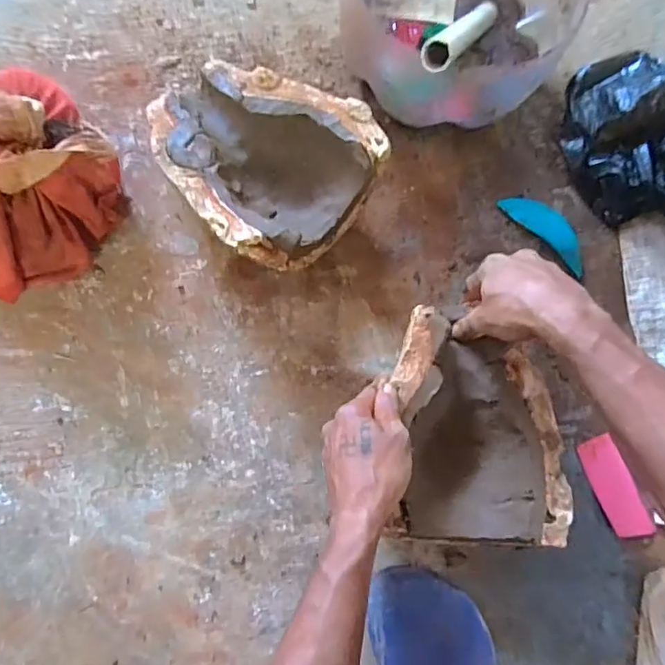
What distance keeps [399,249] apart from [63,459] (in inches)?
16.70

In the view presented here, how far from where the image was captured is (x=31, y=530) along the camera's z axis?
0.504 m

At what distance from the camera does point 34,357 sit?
21.32 inches

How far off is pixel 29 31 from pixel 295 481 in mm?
594

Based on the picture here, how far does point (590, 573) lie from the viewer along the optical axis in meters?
0.550

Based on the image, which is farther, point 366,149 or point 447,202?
point 447,202

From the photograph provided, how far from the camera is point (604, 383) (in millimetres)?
380

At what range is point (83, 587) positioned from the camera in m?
0.501

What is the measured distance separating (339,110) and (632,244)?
36.7 cm

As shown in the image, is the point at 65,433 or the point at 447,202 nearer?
the point at 65,433

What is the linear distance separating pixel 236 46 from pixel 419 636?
0.660m

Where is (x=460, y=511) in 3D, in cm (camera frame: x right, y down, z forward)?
(12.0, 17.3, 50.3)

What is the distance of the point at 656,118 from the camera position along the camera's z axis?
58.0cm

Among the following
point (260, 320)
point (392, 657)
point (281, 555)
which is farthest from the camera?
point (260, 320)

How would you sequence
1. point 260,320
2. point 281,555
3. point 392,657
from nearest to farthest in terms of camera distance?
point 392,657 < point 281,555 < point 260,320

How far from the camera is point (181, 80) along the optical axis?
616 mm

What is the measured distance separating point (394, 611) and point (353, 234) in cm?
38.9

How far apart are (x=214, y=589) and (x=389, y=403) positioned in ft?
0.855

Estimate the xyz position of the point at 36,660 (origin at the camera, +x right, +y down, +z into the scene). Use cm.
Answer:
(-28.7, 31.8, 48.2)

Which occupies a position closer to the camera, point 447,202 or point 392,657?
point 392,657

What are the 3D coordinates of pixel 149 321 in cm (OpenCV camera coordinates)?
(-20.1, -1.0, 56.5)

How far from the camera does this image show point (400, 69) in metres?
0.557

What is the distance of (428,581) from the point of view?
48.7 centimetres
